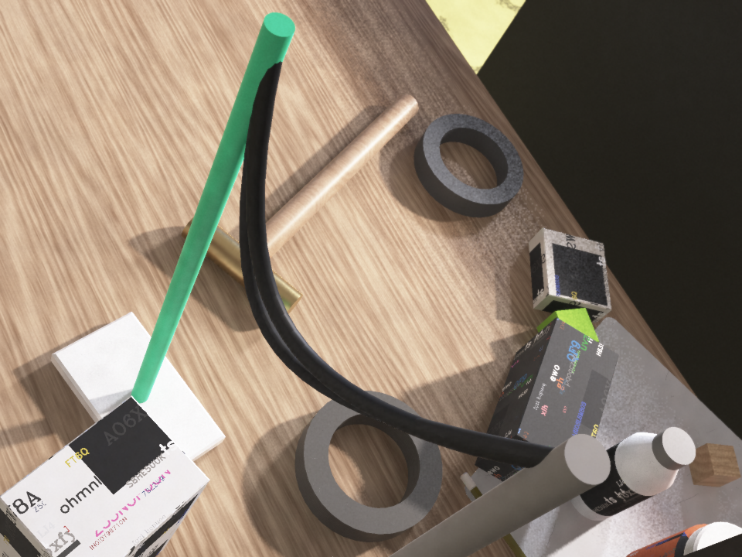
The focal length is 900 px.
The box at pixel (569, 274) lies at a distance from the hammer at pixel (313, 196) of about 25.8 centimeters.
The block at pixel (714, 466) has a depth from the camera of 80.3 centimeters.
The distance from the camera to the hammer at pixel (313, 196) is 79.8 centimeters.
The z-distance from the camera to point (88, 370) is 65.7 centimeters.
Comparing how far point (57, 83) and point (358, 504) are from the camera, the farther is point (57, 83).
